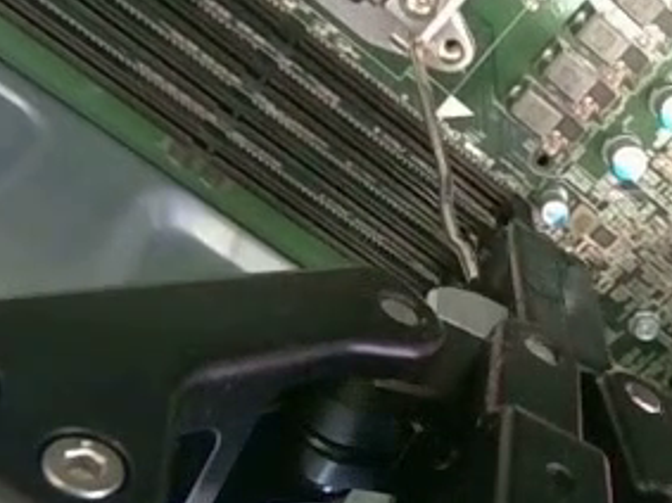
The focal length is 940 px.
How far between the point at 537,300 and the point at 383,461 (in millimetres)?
40

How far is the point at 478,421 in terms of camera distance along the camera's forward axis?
102 mm

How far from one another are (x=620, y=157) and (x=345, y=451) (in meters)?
0.123

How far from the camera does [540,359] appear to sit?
11.7 centimetres

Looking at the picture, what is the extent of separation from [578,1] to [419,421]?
0.123 m

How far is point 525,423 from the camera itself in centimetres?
9.6

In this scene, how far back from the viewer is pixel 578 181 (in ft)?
0.713

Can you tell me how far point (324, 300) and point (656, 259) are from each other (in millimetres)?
141

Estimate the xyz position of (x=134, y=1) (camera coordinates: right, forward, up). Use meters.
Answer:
(-0.041, 0.209, 0.052)

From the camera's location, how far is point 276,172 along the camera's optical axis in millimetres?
223

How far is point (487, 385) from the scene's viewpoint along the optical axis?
107mm

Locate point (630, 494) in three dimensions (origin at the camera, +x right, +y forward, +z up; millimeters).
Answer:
(33, 100, -27)

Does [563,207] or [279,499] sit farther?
[563,207]

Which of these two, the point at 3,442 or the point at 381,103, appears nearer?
the point at 3,442

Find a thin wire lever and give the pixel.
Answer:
[440, 150]

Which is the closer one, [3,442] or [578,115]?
[3,442]

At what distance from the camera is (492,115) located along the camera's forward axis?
0.697 ft

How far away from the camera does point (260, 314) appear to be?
100mm
